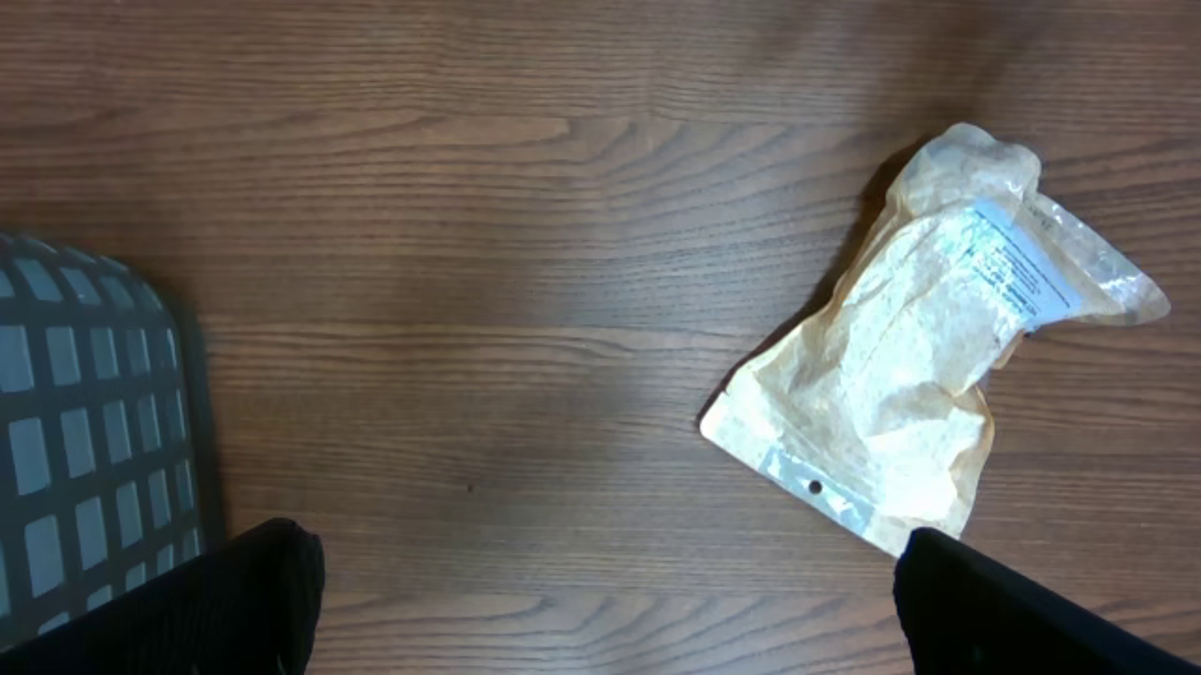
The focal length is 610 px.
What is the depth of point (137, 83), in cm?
35.0
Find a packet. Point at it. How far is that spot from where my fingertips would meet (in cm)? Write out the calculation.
Where the fingertips would meet: pixel (597, 554), depth: about 9.5 cm
Packet: pixel (849, 413), depth: about 33.1 cm
Forward = object depth - fingertip depth = 33.1 - 9.5 = 23.6 cm
Right of the fingertips: about 13.5 cm
Down from the fingertips: about 0.7 cm
Total distance = sqrt(forward^2 + right^2 + down^2) = sqrt(23.6^2 + 13.5^2 + 0.7^2) = 27.2 cm
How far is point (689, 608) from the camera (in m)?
0.369
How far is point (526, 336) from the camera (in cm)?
36.1
